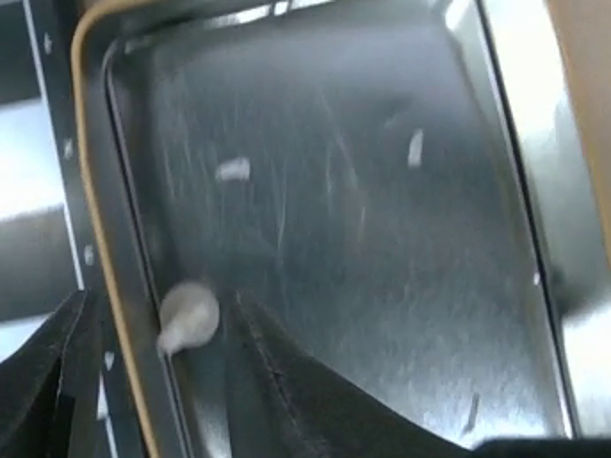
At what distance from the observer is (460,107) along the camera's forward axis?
0.239 metres

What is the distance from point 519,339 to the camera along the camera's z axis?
243 mm

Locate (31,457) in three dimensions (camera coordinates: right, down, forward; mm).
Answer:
(-27, 22, 72)

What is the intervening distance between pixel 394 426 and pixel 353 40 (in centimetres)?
17.0

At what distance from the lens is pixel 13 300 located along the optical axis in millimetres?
219

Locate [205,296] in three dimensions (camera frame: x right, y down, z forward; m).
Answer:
(-0.031, 0.021, 0.234)

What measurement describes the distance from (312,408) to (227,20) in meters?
0.166

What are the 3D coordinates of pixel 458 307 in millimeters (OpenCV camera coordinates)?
(44, 23, 242)

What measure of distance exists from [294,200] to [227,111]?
34 mm

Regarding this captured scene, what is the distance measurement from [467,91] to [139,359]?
0.405ft

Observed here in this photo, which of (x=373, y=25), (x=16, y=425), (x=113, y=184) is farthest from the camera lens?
(x=373, y=25)

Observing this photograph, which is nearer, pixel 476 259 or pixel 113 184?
pixel 113 184

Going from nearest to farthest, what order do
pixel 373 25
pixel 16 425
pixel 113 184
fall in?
pixel 16 425, pixel 113 184, pixel 373 25

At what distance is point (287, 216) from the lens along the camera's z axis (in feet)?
0.777

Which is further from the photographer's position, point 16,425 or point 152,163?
point 152,163

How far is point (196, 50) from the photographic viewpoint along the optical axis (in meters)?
0.232

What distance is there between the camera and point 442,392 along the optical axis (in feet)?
0.796

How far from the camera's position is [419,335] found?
0.241 metres

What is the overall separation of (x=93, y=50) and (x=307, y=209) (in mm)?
79

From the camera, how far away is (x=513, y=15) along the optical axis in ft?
0.709

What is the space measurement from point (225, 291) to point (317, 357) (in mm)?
34

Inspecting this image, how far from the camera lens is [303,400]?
9.1cm

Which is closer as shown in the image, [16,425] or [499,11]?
[16,425]
